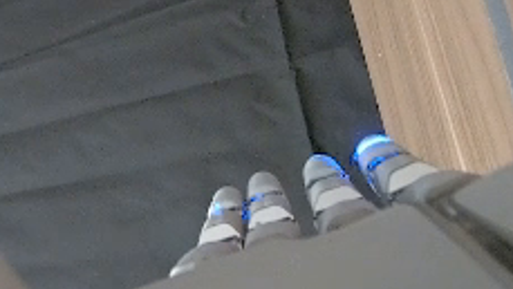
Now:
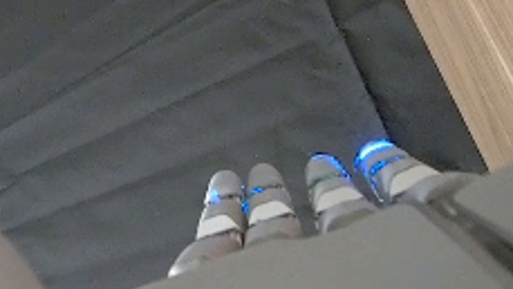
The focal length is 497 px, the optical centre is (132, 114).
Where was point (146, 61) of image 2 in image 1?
[82, 57]
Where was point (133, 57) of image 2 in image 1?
[69, 49]
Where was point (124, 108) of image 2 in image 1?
[50, 104]
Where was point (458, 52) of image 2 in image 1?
[412, 128]
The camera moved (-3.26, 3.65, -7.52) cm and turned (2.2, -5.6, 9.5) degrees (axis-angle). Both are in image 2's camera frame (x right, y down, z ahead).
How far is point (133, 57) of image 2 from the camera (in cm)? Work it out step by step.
Same point in image 1: (69, 49)
Lens distortion: small, but non-square pixels can throw off triangulation
Depth by eye ≈ 79.3 cm
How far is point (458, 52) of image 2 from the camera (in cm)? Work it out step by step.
Same point in image 1: (412, 128)
Lens distortion: small, but non-square pixels can throw off triangulation
Depth by eye ≈ 45.8 cm
